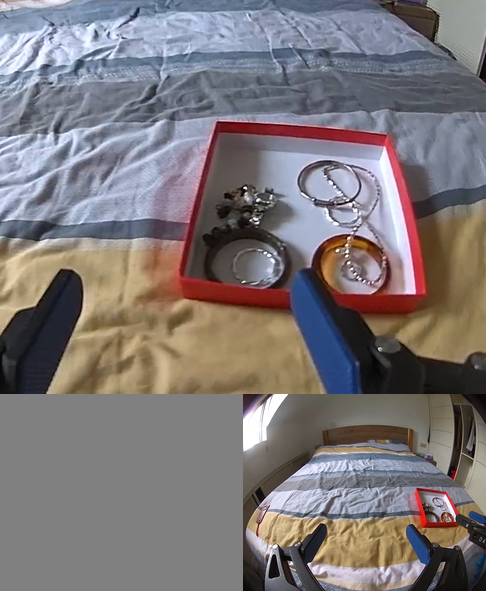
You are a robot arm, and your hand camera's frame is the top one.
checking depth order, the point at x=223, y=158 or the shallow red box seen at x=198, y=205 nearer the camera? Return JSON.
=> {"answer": "shallow red box seen at x=198, y=205"}
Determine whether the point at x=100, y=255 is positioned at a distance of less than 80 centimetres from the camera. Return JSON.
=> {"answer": true}
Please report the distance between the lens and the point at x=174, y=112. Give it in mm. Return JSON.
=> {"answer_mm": 495}
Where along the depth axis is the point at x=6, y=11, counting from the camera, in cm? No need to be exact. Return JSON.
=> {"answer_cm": 103}
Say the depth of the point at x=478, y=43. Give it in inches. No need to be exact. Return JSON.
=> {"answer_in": 50}
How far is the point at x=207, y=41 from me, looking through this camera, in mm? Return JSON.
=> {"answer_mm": 719}
